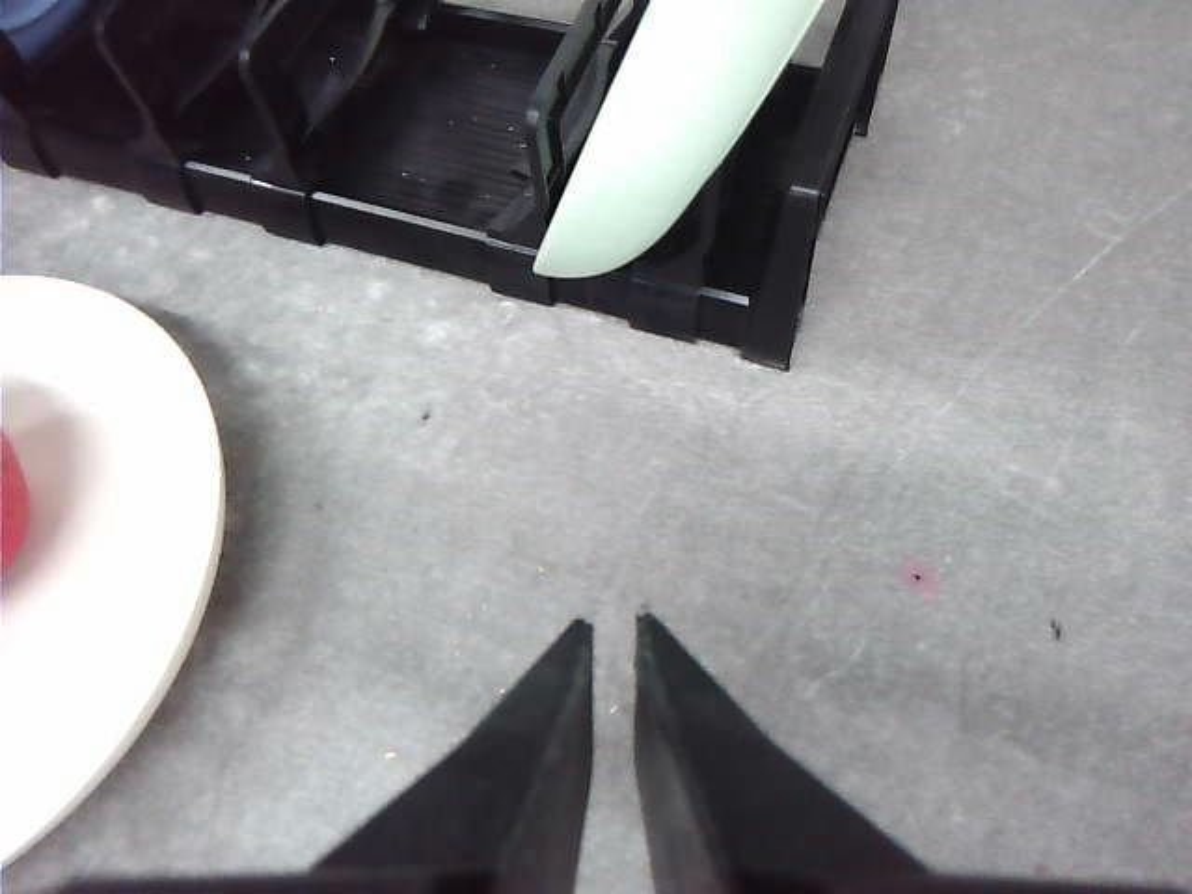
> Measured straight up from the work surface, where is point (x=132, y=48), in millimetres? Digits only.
61
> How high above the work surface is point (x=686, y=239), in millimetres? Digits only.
41
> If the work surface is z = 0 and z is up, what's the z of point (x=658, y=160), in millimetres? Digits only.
108
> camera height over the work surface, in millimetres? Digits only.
234
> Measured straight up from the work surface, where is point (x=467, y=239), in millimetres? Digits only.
21
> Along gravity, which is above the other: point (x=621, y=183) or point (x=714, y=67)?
point (x=714, y=67)
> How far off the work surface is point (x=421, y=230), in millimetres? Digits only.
19
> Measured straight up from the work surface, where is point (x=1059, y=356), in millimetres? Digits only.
0
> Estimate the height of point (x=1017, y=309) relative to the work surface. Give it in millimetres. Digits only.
0
